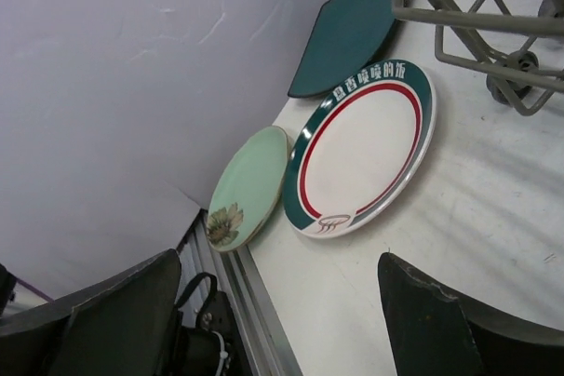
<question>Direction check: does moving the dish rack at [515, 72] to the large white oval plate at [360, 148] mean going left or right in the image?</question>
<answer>left</answer>
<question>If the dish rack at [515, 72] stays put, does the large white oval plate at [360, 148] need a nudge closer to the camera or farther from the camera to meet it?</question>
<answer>closer</answer>
